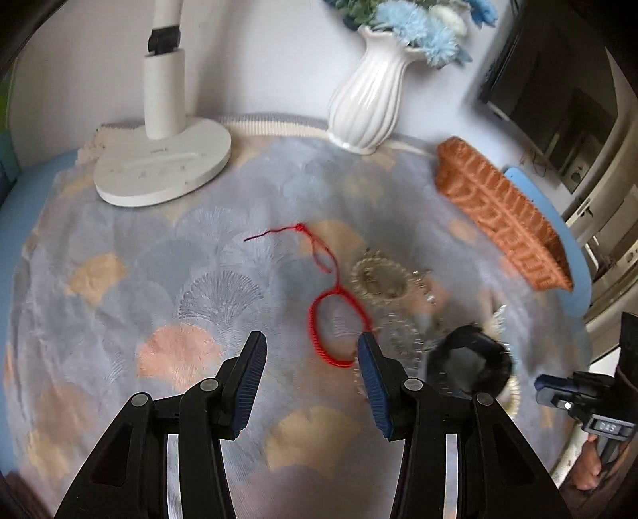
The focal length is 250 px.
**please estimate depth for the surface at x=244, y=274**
Approximately 16.4 cm

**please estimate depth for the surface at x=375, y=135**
Approximately 27.0 cm

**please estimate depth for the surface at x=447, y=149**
Approximately 26.5 cm

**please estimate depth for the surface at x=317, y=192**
Approximately 23.3 cm

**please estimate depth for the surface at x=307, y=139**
Approximately 28.5 cm

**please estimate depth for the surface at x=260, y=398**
Approximately 12.3 cm

